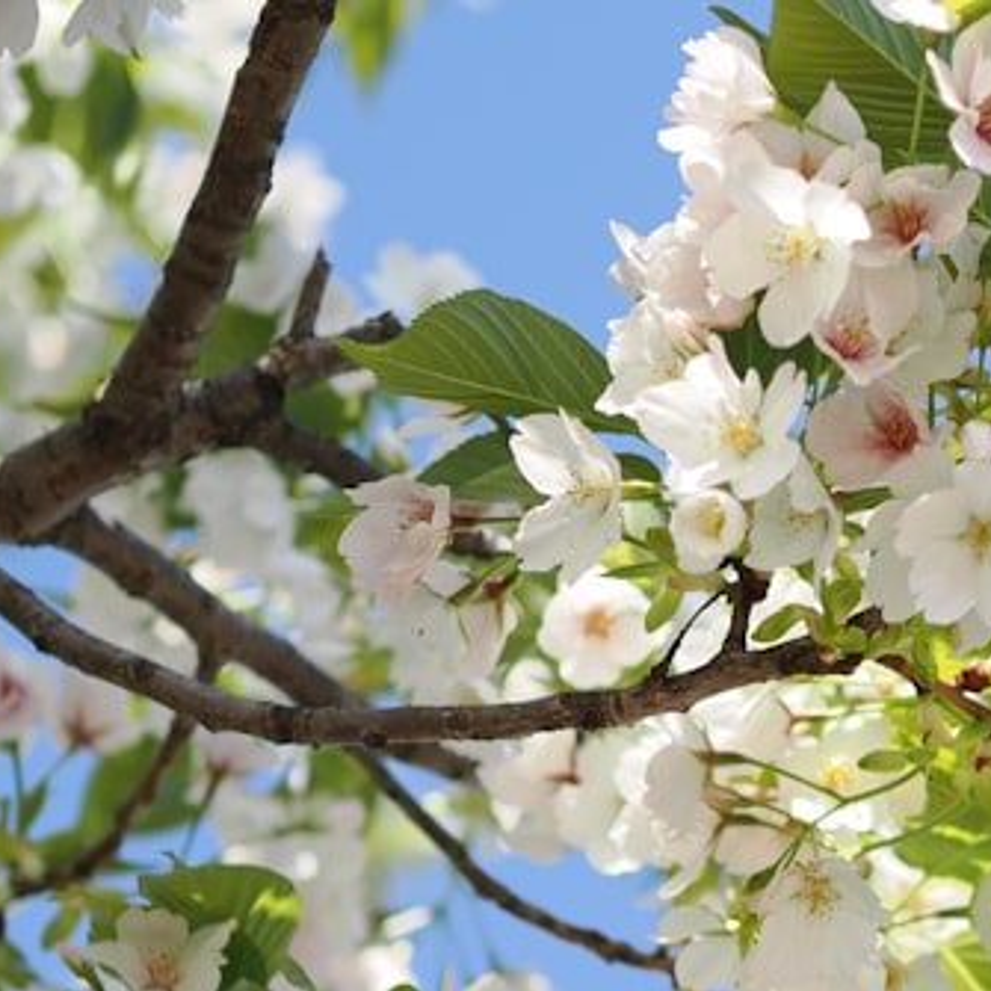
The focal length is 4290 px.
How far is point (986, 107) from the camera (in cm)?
81.8
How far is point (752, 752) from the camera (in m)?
0.99
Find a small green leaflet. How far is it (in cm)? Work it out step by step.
Position in the image: (492, 359)
Edges: (341, 344), (610, 377)
Apparent span = sqrt((610 - 341)**2 + (377 - 344)**2) = 271 px
Actual span ~ 5.6 cm
Depth = focal length * actual span / apparent span = 4290 * 5.6 / 271 = 88.6 cm
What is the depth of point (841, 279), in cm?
81.5
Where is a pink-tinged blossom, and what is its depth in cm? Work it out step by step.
Position in the image: (785, 244)
Edges: (767, 164), (800, 338)
Apparent span = sqrt((800 - 767)**2 + (338 - 164)**2) = 177 px
Actual span ~ 3.4 cm
Depth = focal length * actual span / apparent span = 4290 * 3.4 / 177 = 82.4 cm
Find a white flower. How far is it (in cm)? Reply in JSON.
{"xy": [983, 548], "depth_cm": 82.0}
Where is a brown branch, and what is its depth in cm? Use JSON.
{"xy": [377, 720], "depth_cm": 92.6}
